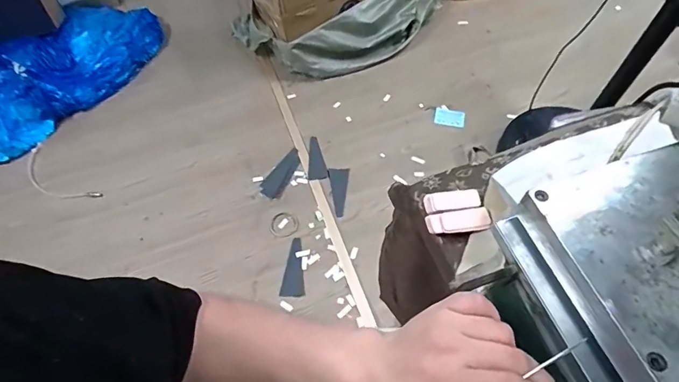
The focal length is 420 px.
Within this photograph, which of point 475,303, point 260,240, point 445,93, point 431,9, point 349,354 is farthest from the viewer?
point 431,9

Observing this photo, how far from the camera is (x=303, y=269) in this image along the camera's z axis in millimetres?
1243

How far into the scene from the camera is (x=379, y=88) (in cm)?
160.3

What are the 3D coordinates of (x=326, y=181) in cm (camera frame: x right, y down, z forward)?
(-4.3, -3.3, 138.0)

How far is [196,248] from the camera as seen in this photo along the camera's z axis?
4.143 ft

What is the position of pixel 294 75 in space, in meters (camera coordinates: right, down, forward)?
(-0.177, -0.456, 1.645)

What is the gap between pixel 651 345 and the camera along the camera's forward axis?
0.278m

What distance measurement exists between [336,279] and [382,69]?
86.8cm

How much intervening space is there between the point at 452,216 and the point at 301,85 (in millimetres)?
1297

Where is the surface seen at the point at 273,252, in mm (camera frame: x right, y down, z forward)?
(-201, 186, 1265)

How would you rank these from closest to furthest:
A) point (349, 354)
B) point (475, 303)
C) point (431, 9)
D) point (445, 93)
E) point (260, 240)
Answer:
point (475, 303)
point (349, 354)
point (260, 240)
point (445, 93)
point (431, 9)

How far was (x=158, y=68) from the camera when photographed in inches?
63.47

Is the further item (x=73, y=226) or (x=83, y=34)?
(x=83, y=34)

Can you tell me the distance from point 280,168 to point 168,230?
0.406 metres

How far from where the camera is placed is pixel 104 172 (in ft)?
4.650

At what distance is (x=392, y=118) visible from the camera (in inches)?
60.88

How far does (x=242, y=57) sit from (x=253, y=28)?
0.182 metres

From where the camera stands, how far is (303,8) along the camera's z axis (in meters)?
1.463

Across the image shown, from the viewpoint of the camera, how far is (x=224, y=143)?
1.509 m

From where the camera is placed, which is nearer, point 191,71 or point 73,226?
point 73,226

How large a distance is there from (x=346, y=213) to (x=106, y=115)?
0.931 metres

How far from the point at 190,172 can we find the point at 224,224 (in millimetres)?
287

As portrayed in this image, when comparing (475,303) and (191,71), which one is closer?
(475,303)
